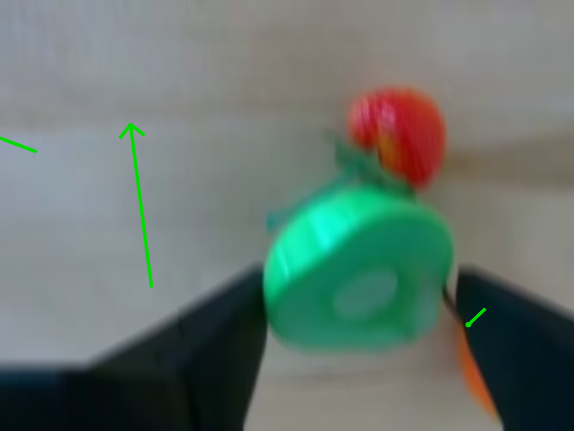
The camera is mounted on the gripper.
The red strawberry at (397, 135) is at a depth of 95mm.
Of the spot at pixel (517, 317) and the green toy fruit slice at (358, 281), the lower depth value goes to the spot at pixel (517, 317).
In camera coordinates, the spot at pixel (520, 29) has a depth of 102mm.
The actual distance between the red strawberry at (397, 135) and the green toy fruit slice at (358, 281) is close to 38mm.
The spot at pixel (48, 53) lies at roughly 110mm from the camera.
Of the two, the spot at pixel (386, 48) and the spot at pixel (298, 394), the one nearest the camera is the spot at pixel (386, 48).
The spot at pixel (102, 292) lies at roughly 141mm from the camera.
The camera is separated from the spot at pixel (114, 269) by 137mm.
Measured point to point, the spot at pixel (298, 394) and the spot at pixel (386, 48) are 134mm apart.
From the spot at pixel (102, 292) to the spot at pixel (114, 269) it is 11mm.
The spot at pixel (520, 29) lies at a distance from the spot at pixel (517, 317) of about 82mm.
